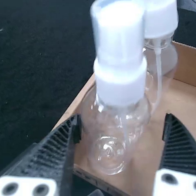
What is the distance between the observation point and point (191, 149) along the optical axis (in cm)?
9.3

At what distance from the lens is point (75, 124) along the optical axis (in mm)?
120

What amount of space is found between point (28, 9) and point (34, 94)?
190 millimetres

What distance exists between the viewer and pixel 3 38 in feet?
0.952

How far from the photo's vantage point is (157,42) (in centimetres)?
13.4

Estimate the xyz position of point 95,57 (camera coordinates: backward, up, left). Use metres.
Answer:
(-0.261, 0.057, 0.003)

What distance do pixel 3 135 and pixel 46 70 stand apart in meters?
0.097

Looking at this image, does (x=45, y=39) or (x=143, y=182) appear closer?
(x=143, y=182)

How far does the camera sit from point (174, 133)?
0.107m

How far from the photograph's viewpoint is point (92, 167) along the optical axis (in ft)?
0.555

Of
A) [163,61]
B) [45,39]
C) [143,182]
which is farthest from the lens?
[45,39]

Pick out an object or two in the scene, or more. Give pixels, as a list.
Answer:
- capped bottle (116, 95)

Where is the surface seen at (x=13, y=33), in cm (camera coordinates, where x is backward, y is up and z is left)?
(-29.5, 10.0, 13.1)

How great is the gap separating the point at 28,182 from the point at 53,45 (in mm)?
231

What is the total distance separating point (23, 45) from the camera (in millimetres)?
279

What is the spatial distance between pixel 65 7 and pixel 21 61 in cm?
14.2

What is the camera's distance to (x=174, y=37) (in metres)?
0.283

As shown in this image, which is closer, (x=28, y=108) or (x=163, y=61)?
(x=163, y=61)
